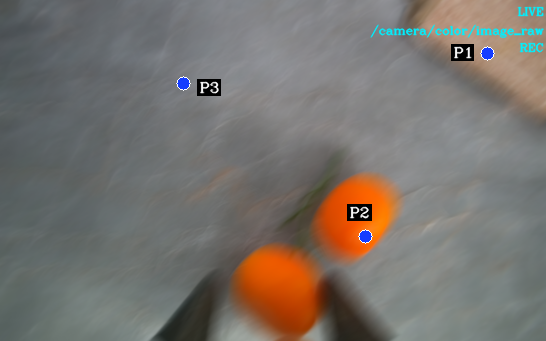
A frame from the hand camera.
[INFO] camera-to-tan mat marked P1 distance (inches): 6
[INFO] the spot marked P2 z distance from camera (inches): 4
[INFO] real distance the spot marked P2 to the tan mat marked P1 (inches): 7
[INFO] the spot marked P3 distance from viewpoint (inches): 5
